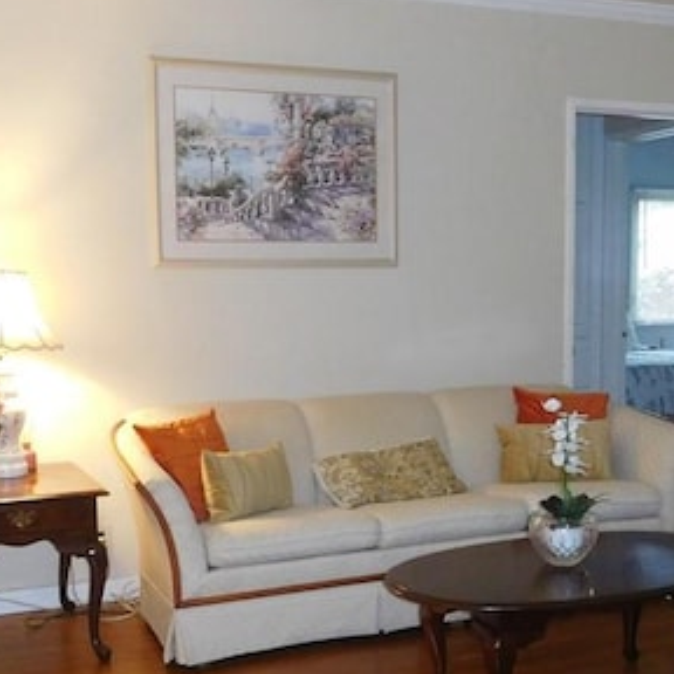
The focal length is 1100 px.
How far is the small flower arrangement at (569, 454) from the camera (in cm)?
340.2
